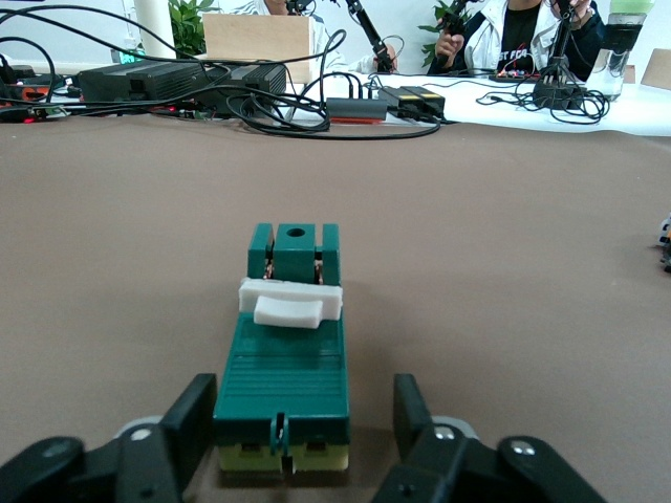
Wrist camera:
Input: What's the camera depth reading for the small white lever?
Output: 150 mm
Input: Estimate the actual length of the small white lever.
Output: 39 mm
